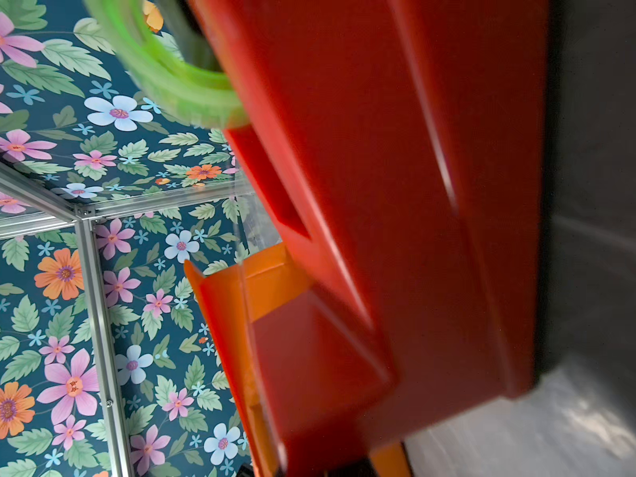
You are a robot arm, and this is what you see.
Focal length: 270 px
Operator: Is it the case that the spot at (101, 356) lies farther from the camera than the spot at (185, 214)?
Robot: no
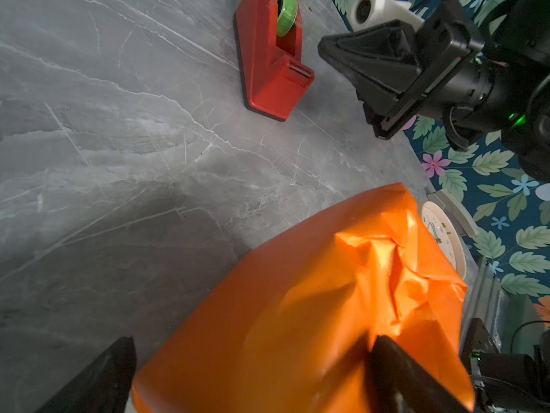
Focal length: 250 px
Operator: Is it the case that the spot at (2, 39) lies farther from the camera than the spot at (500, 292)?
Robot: no
